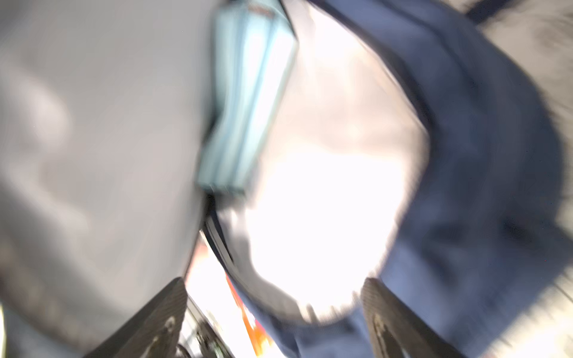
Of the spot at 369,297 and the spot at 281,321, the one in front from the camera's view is the spot at 369,297.
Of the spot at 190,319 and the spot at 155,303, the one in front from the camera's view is the spot at 155,303.
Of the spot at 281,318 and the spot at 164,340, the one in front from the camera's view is the spot at 164,340.
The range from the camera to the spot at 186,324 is 577 millimeters.
